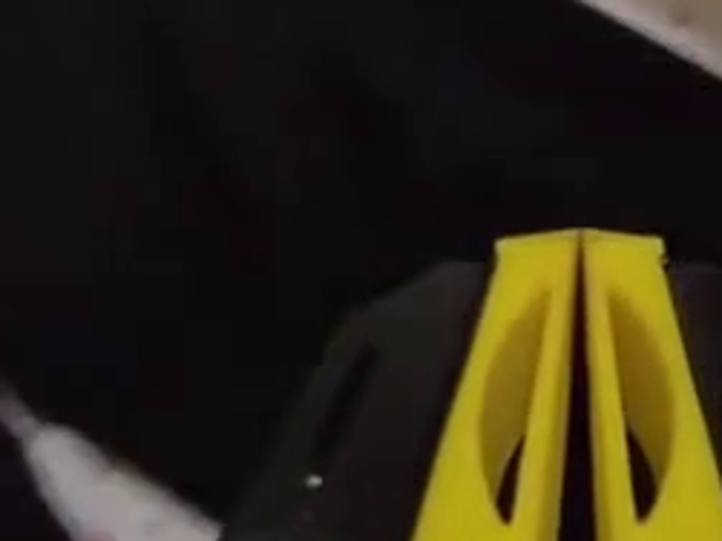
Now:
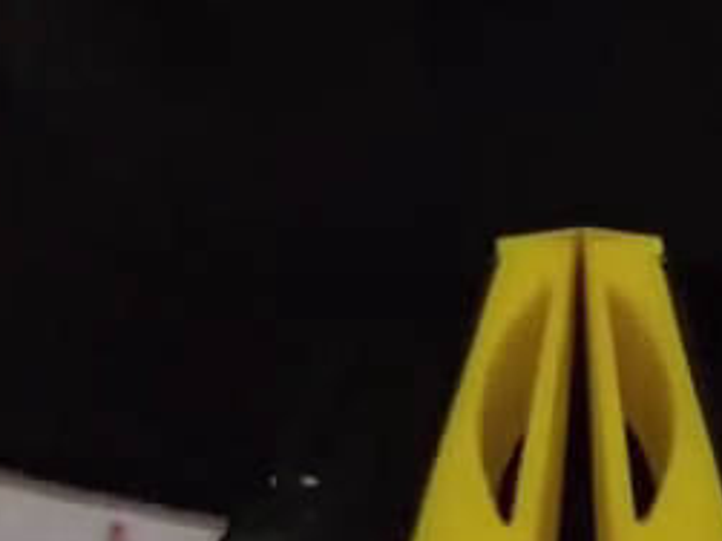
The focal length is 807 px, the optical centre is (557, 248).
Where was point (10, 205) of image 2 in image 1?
[236, 321]
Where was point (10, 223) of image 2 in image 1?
[233, 335]
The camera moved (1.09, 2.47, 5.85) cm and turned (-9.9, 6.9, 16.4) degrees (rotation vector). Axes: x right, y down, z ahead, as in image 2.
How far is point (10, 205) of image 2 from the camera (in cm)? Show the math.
Match in image 1: (236, 321)
Lens distortion: too large to triangulate
Estimated depth ~ 17.3 cm
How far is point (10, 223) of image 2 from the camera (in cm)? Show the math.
Match in image 1: (233, 335)
Lens distortion: too large to triangulate
Estimated depth ~ 17.2 cm
